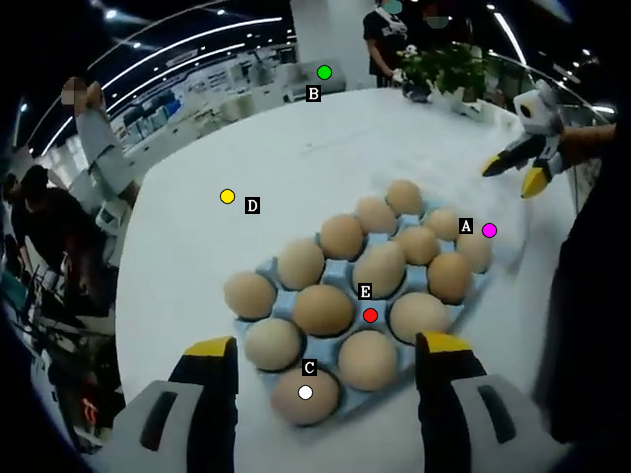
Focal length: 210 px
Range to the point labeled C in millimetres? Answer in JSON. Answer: {"value_mm": 102}
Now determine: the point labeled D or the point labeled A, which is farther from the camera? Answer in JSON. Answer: {"value": "point labeled D"}
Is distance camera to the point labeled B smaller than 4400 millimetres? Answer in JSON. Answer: {"value": true}
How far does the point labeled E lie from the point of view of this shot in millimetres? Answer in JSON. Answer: {"value_mm": 142}
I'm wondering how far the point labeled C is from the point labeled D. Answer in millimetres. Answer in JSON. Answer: {"value_mm": 342}
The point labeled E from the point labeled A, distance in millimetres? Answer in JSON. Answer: {"value_mm": 177}
